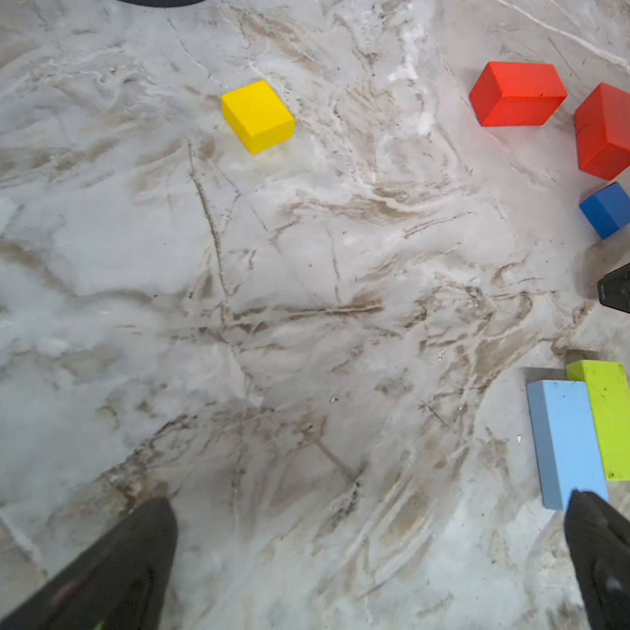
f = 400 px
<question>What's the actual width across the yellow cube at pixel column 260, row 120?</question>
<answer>32 mm</answer>
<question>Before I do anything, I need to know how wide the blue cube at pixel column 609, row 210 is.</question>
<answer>33 mm</answer>
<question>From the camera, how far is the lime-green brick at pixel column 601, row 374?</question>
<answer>229 mm</answer>
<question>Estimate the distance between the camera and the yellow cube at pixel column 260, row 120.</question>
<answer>225 mm</answer>
